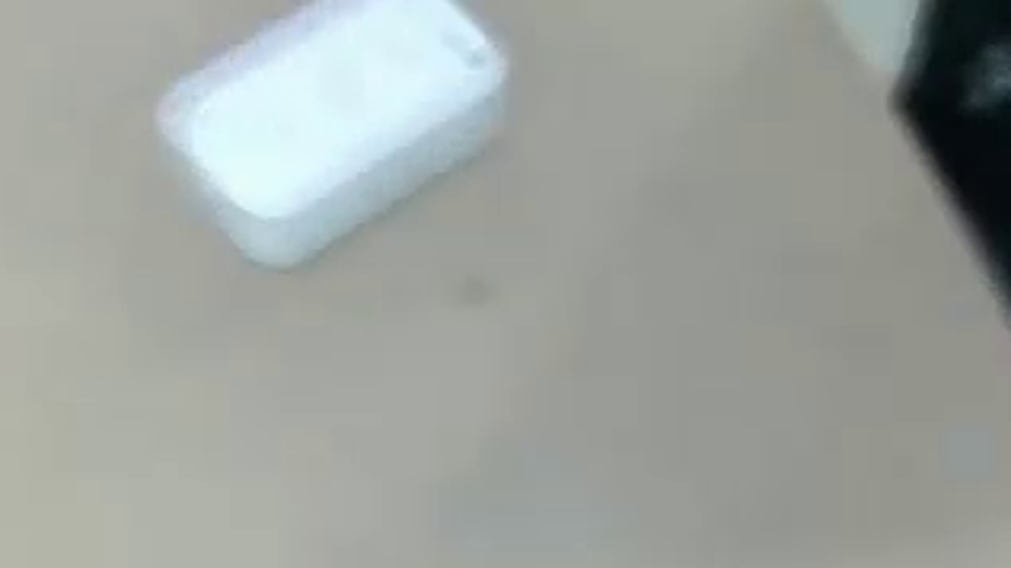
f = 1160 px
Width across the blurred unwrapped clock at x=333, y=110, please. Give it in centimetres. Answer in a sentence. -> The breadth of the blurred unwrapped clock at x=333, y=110 is about 9.4 cm.
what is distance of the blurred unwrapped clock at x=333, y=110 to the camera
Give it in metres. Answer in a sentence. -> The blurred unwrapped clock at x=333, y=110 sits 0.467 m from the camera.
